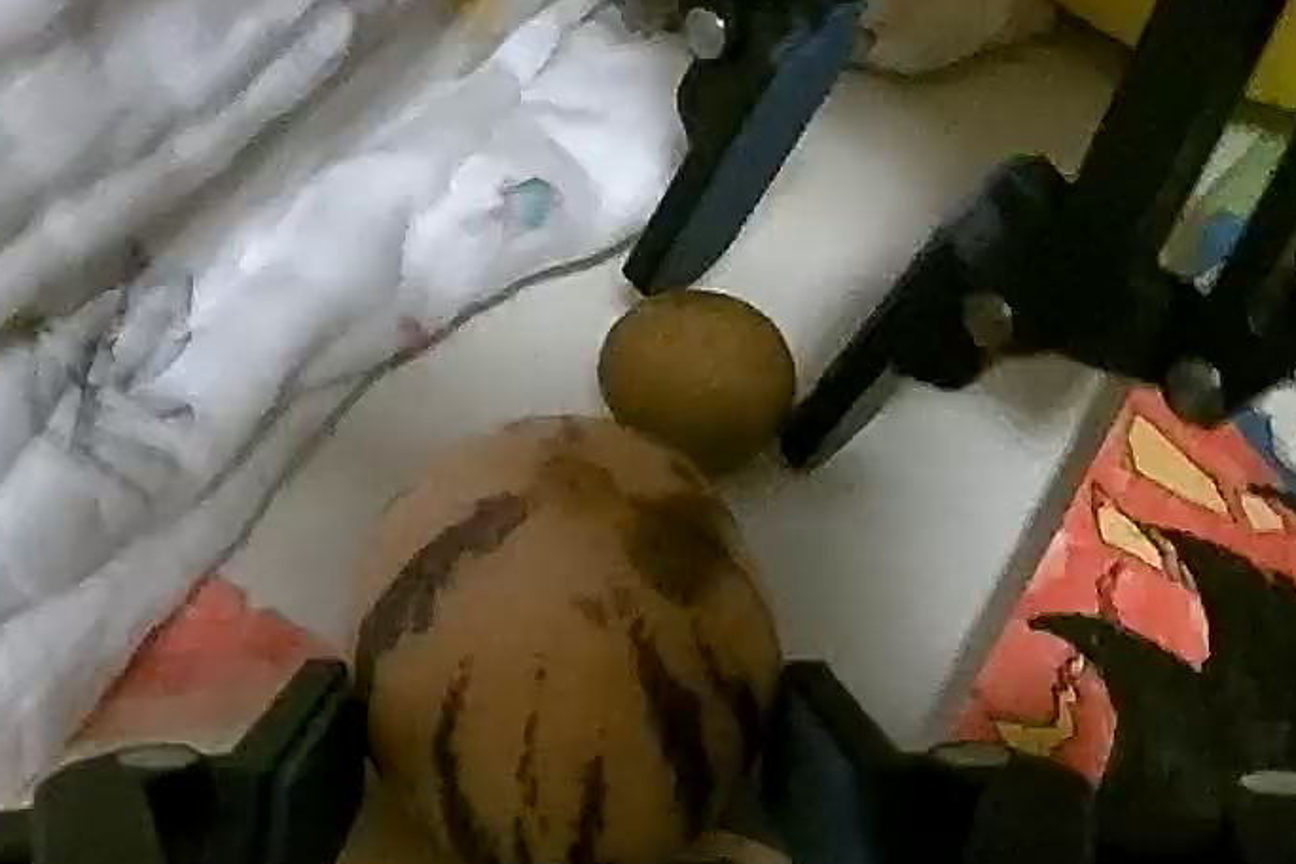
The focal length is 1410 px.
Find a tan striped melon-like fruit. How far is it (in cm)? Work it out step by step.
Pixel: (565, 620)
Edges: (370, 735), (752, 578)
Apparent size = √((752 - 370)² + (735 - 578)²) = 413 px
Real size ≈ 4.3 cm
Depth = focal length · real size / apparent size = 1410 · 4.3 / 413 = 14.7 cm
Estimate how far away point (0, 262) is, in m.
0.148
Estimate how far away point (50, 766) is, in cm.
16.2
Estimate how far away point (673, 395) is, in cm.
19.7
